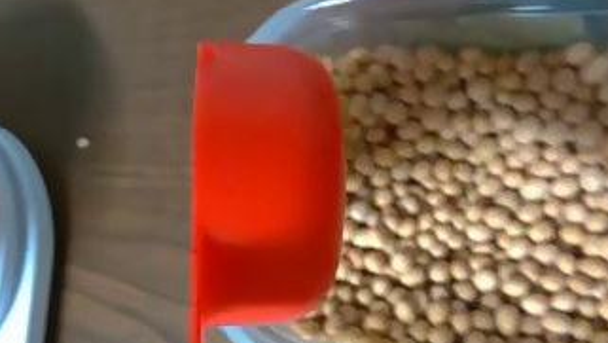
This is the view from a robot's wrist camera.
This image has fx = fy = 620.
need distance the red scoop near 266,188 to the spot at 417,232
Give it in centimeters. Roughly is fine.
9 cm
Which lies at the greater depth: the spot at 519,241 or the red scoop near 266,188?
The spot at 519,241, by depth.
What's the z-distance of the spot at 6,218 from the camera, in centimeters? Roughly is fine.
About 29 cm from the camera.
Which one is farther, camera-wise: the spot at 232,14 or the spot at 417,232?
The spot at 232,14, it's more distant.
